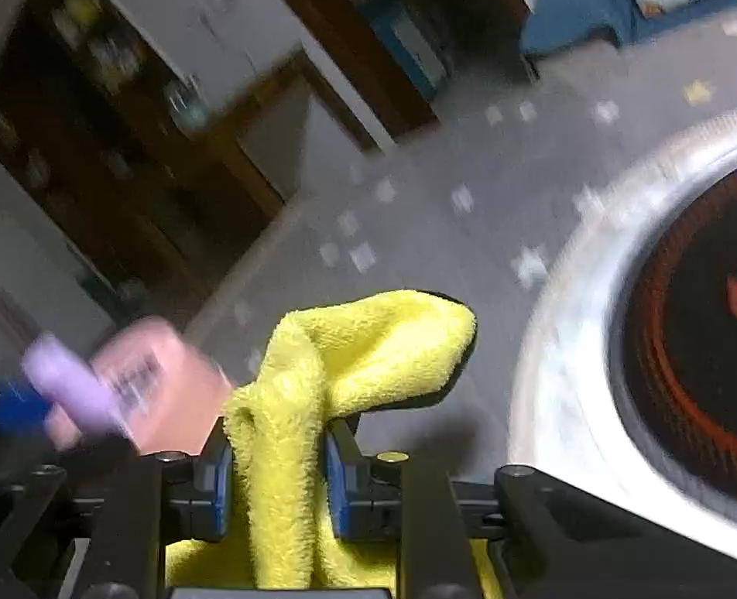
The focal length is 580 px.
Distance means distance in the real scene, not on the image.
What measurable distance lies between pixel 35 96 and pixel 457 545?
174.73 inches

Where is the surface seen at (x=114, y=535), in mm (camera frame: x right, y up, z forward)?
(-32, -31, 65)

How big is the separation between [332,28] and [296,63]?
0.23 meters

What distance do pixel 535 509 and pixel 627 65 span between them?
20.26 inches

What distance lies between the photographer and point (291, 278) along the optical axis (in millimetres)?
595

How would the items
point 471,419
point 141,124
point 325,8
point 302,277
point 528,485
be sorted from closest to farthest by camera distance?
point 528,485, point 471,419, point 302,277, point 325,8, point 141,124

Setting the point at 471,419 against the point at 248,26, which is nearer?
the point at 471,419

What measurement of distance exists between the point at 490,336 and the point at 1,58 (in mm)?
4062

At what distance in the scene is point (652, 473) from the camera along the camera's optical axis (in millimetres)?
203

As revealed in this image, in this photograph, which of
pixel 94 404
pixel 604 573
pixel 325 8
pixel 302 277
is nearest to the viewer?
pixel 604 573

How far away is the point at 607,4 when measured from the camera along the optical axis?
1.19 metres

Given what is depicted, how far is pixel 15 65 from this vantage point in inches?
126.01

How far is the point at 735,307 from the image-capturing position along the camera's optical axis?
0.758 ft

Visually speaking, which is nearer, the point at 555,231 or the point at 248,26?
the point at 555,231

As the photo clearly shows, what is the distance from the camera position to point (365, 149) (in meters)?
2.71

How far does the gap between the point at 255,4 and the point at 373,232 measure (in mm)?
2254

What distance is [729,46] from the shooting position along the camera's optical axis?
0.38 meters

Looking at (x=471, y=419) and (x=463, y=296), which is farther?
(x=463, y=296)

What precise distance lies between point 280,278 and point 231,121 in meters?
1.60

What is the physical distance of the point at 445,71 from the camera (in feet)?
11.52

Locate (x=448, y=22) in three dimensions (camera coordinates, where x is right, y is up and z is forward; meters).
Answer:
(0.629, 1.959, 3.767)

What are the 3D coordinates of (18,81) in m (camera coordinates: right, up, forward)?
(-2.473, 1.601, 3.381)

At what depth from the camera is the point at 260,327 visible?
54.9 cm
